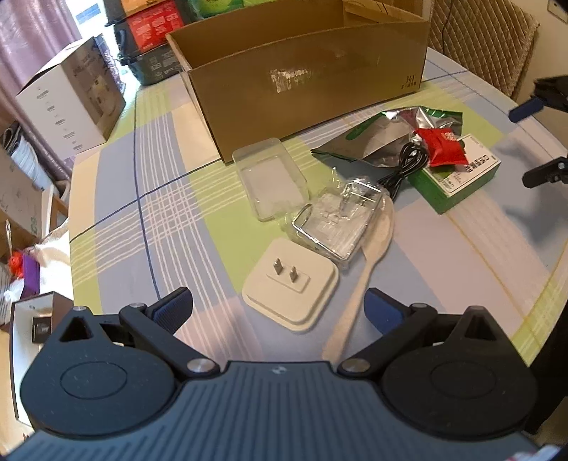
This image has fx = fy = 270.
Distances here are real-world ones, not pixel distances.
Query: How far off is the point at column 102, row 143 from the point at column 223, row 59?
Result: 323mm
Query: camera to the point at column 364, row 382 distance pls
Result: 53mm
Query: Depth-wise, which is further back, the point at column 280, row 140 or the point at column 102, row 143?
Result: the point at column 102, row 143
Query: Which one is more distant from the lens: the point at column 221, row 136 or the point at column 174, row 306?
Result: the point at column 221, row 136
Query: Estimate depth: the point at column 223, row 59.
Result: 196mm
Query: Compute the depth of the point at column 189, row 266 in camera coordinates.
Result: 231mm
